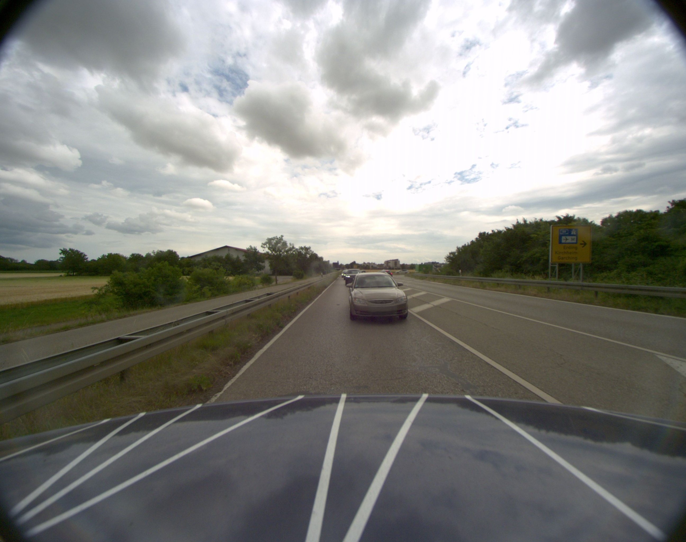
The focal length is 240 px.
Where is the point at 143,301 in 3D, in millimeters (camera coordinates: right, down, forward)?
(-9701, 1342, 11650)

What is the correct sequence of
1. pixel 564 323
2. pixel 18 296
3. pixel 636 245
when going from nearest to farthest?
pixel 564 323, pixel 636 245, pixel 18 296

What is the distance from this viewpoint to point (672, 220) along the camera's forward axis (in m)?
16.1

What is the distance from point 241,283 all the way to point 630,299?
23.8 metres

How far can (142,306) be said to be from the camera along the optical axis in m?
12.0

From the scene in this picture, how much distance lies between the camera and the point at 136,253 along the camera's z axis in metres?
69.9

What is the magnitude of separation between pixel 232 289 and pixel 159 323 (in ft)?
44.1

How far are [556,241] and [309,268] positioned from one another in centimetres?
5599

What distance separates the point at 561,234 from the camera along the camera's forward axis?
500 inches

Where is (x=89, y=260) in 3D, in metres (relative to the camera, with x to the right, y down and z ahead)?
(-76.57, -4.01, 72.30)

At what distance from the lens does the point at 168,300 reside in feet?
40.4

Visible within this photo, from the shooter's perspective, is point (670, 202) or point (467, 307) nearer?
point (467, 307)

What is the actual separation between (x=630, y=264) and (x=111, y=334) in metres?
26.8

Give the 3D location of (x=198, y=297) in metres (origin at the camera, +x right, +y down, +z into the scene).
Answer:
(-8.78, 1.45, 14.55)

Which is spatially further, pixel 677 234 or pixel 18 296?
pixel 18 296

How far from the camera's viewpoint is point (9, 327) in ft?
38.3

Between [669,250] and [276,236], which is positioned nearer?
[669,250]

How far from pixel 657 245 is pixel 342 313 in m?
20.2

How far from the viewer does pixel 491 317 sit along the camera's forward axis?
7.78 m

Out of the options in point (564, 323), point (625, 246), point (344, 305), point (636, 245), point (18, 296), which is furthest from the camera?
point (18, 296)

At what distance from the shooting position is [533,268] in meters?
22.9

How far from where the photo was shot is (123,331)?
7.31 m

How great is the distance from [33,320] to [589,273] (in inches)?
1451
